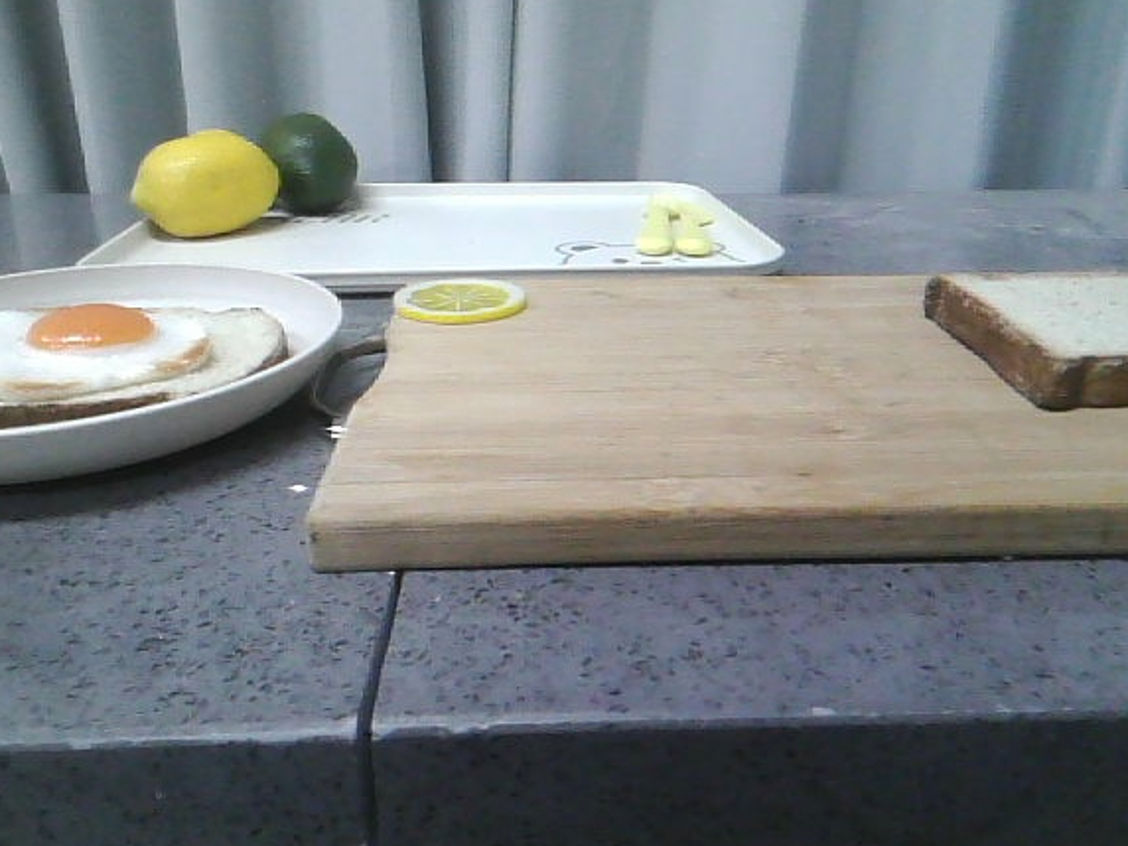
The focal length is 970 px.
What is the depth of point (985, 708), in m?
0.210
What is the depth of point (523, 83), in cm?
76.1
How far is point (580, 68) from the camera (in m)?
0.779
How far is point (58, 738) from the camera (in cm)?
20.1
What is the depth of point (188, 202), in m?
0.583
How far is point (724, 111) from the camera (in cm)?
80.1
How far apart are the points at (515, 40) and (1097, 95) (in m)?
0.479
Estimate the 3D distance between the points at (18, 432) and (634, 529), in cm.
17.2
